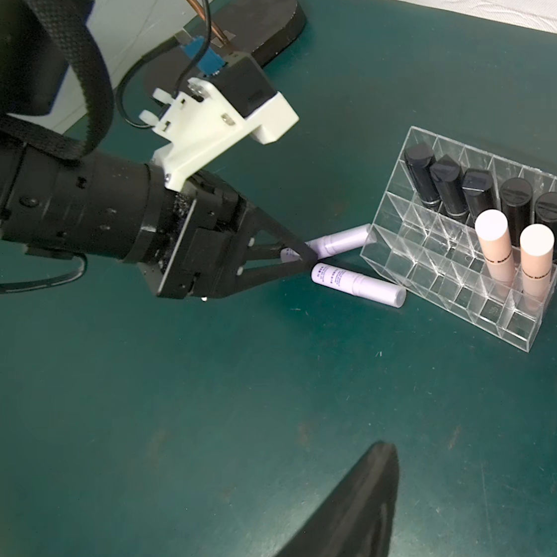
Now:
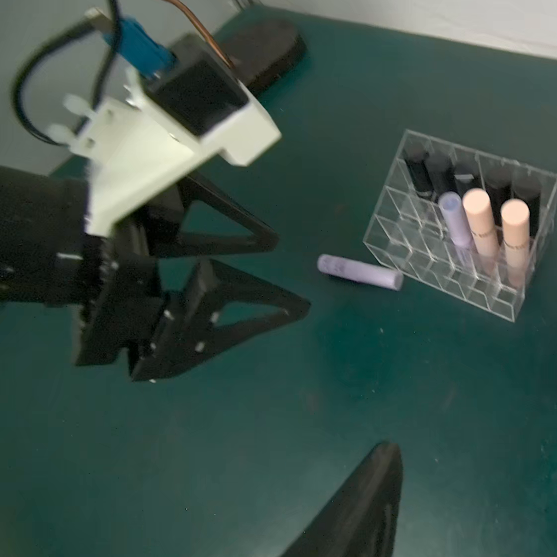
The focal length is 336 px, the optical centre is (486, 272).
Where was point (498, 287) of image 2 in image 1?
[511, 311]
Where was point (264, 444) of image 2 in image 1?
[249, 478]
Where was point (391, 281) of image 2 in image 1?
[392, 298]
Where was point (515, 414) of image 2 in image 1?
[528, 462]
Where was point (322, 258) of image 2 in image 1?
[317, 267]
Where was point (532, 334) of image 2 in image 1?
[550, 367]
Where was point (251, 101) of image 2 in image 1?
moved
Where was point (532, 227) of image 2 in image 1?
[555, 253]
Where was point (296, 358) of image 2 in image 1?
[286, 381]
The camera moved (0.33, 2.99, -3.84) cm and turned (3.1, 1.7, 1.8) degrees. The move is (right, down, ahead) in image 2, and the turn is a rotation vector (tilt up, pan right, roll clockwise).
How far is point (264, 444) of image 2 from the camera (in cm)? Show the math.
In image 1: (249, 478)
Lens distortion: small, but non-square pixels can throw off triangulation
Depth ≈ 26.9 cm
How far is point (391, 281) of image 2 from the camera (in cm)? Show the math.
In image 1: (392, 298)
Lens distortion: small
Corrected for the turn = (392, 298) rotated by (-3.1, -1.7, -1.8) degrees = (382, 320)
Parallax in y = 320 - 281 = 39 px
Pixels from centre = 320 - 272 = 48 px
Depth = (focal length · move down - pixels from centre · move ahead) / parallax = (336 · 2.99 - 48 · (-3.84)) / 39 = (1004.64 - (-184.32)) / 39 = 1188.96 / 39 = 30.5 cm
